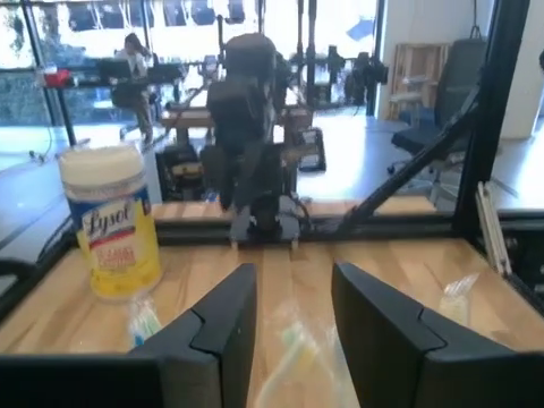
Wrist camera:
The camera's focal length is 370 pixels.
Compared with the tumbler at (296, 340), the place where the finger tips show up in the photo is higher.
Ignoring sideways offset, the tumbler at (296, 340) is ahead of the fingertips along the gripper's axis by 28 centimetres.
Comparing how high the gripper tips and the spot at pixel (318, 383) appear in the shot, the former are higher.
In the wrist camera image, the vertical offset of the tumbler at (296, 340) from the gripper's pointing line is 26 centimetres down.
